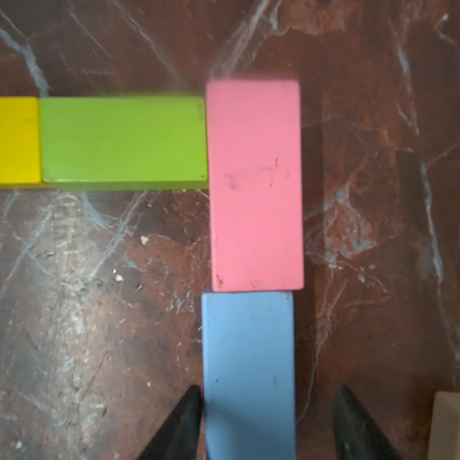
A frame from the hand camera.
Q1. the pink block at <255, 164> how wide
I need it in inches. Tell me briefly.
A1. The pink block at <255, 164> is approximately 1.1 inches in width.

